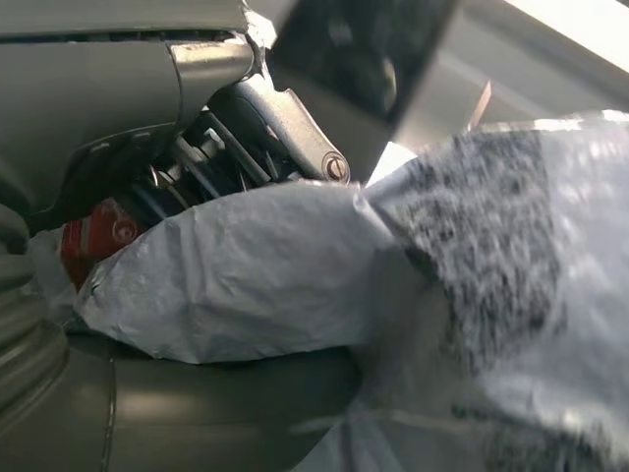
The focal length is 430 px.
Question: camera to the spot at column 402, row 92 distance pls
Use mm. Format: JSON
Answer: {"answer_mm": 383}

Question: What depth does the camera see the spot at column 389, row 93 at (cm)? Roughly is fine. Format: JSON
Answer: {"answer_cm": 38}

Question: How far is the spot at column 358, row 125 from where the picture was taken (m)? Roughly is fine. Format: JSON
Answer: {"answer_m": 0.38}

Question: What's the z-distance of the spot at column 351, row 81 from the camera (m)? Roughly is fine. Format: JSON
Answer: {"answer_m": 0.38}

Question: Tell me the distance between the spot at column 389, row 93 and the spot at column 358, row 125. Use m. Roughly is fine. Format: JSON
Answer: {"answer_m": 0.04}

